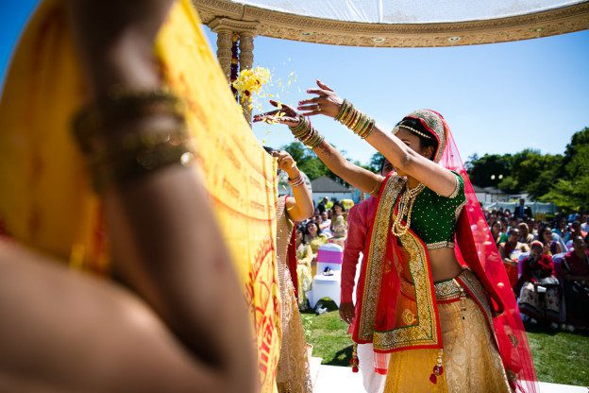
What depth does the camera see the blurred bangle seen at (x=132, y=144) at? 33.5 cm or so.
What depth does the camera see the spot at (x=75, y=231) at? The depth is 35.1 cm.
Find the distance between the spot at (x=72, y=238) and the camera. 35.2 cm, roughly.
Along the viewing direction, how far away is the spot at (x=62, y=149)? Somewhere near 35.2 cm.
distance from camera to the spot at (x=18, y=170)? It's about 35.8 cm away.
